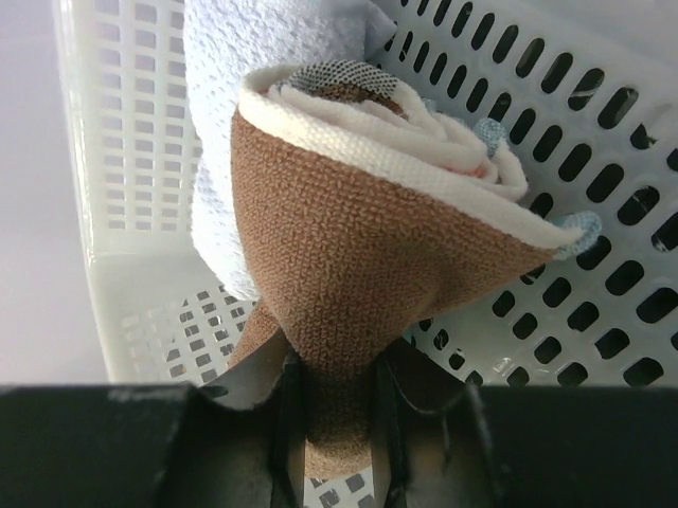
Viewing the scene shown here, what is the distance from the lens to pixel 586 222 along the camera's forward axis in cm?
10.0

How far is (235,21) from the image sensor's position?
0.132m

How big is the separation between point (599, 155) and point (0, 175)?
0.313m

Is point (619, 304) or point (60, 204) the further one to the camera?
point (60, 204)

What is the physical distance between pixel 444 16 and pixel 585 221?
0.266 ft

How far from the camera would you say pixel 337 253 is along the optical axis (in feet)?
0.273

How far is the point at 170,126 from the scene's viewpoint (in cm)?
20.4

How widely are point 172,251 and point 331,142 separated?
0.630 feet

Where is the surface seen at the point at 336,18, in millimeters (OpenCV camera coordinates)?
(-2, -76, 130)

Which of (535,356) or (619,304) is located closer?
(619,304)

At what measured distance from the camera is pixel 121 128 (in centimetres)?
19.8

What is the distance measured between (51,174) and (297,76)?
0.245m

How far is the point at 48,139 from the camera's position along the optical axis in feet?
0.801

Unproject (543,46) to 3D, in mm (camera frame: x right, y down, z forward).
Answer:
(56, -59, 114)

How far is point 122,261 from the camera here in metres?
0.239

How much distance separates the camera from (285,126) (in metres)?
0.080

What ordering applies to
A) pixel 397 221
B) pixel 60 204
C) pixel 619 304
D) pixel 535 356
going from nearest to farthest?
pixel 397 221 < pixel 619 304 < pixel 535 356 < pixel 60 204

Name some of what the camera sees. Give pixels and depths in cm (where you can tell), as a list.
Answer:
- white mesh basket (572,159)
- rolled brown towel (360,243): 8.1 cm
- rolled white towel (222,138): 14.7 cm
